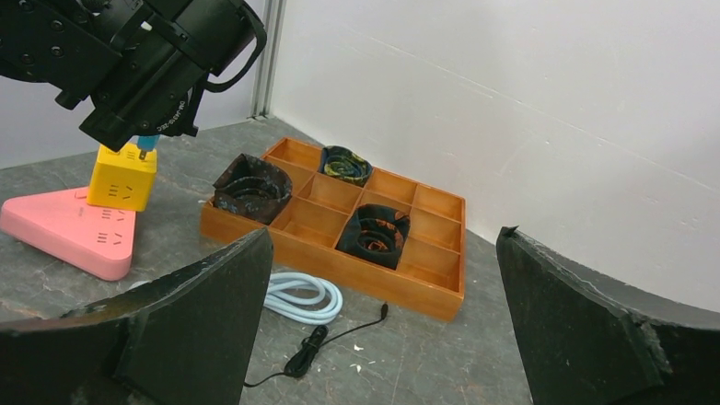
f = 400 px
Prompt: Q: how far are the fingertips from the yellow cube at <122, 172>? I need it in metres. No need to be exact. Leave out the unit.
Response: 0.42

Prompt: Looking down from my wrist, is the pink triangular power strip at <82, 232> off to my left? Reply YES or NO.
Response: YES

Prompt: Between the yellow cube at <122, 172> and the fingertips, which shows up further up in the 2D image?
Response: the yellow cube at <122, 172>

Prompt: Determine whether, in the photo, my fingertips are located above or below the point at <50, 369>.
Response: above

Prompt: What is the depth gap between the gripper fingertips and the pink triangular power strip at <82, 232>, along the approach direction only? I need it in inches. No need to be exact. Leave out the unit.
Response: 6

